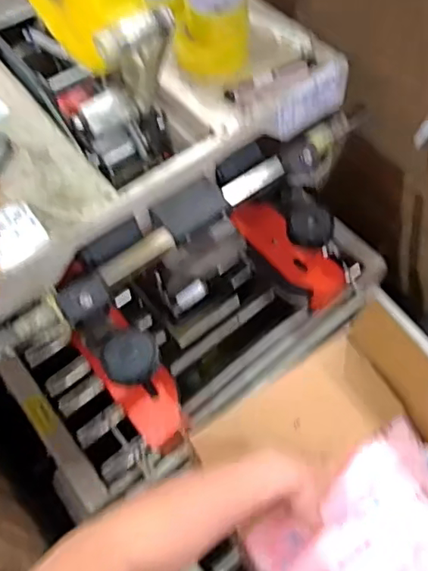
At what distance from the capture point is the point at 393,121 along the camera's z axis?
1.036 m

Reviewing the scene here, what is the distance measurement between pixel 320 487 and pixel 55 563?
0.343 metres

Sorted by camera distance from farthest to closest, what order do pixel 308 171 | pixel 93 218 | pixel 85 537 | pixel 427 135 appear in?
pixel 427 135 → pixel 308 171 → pixel 93 218 → pixel 85 537

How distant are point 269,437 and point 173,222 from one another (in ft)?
1.012

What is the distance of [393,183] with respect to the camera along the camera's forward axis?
45.71 inches

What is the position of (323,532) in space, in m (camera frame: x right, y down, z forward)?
(0.132, 0.286, 0.667)

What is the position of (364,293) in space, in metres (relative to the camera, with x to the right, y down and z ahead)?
(0.299, 0.012, 1.058)

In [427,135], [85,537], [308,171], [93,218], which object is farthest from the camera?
[427,135]

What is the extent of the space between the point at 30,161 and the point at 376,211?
2.559 ft

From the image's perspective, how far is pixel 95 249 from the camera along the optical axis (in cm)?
75.2

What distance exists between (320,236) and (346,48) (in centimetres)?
43.0

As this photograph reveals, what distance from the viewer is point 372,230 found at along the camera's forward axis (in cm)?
124.3

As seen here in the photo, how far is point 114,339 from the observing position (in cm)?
78.5

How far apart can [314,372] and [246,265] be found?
1.351 feet

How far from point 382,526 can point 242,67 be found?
26.36 inches

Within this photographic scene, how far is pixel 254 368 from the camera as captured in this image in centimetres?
101.5

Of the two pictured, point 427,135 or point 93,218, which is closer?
point 93,218

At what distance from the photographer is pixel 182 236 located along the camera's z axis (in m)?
0.735

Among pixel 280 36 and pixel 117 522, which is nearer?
pixel 117 522

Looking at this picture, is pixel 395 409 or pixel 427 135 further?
pixel 427 135

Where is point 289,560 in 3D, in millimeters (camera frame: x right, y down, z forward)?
(91, 313, 664)

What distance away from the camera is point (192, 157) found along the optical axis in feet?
2.442

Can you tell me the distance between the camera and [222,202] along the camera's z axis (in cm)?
75.3
